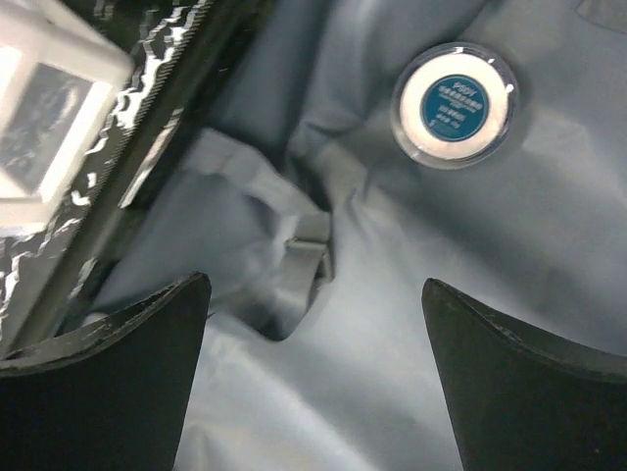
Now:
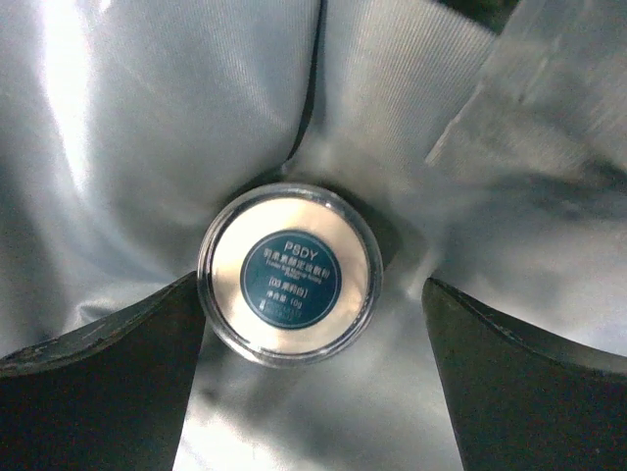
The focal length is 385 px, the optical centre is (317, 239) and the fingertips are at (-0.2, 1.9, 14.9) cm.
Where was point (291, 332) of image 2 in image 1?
[448, 143]
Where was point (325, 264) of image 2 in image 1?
[480, 100]
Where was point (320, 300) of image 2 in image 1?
[471, 124]
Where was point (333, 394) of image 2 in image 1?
[471, 194]
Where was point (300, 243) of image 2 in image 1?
[465, 84]
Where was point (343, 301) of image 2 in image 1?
[486, 128]
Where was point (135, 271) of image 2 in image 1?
[347, 95]
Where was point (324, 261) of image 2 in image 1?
[479, 98]
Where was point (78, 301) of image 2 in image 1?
[304, 116]
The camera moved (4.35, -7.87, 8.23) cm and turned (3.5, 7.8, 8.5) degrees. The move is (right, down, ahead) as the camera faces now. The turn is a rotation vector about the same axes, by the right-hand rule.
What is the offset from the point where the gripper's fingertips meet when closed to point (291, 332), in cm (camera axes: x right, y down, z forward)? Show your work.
Match in image 1: (448, 143)
Lens distortion: small
Without the rotation = (448, 143) rotated by (-3.5, -7.8, -8.5) degrees = (378, 157)
Parallax in y = 157 - 332 = -175 px
Pixels from centre = 157 - 239 = -82 px
Depth = (focal length * move down - pixels from centre * move ahead) / parallax = (385 * (-7.87) - (-82) * 8.23) / (-175) = (-3029.95 - (-674.86)) / (-175) = -2355.09 / (-175) = 13.5 cm
Right of the camera = (x - centre x) * depth / focal length = (291 - 317) * 13.5 / 385 = -0.9 cm
Down from the camera = (y - centre y) * depth / focal length = (332 - 239) * 13.5 / 385 = 3.3 cm
From the fingertips = (right, down, depth) - fingertips = (-0.9, 3.3, 13.5) - (-0.2, 1.9, 14.9) = (-0.7, 1.4, -1.4) cm
Between the fingers? yes
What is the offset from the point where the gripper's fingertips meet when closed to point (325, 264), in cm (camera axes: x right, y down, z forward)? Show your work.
Match in image 1: (480, 100)
Lens distortion: small
Without the rotation = (480, 100) rotated by (-3.5, -7.8, -8.5) degrees = (400, 114)
Parallax in y = 114 - 264 = -150 px
Pixels from centre = 114 - 239 = -125 px
Depth = (focal length * move down - pixels from centre * move ahead) / parallax = (385 * (-7.87) - (-125) * 8.23) / (-150) = (-3029.95 - (-1028.75)) / (-150) = -2001.2 / (-150) = 13.3 cm
Right of the camera = (x - centre x) * depth / focal length = (325 - 317) * 13.3 / 385 = 0.3 cm
Down from the camera = (y - centre y) * depth / focal length = (264 - 239) * 13.3 / 385 = 0.9 cm
From the fingertips = (right, down, depth) - fingertips = (0.3, 0.9, 13.3) - (-0.2, 1.9, 14.9) = (0.5, -1.0, -1.6) cm
Between the fingers? no
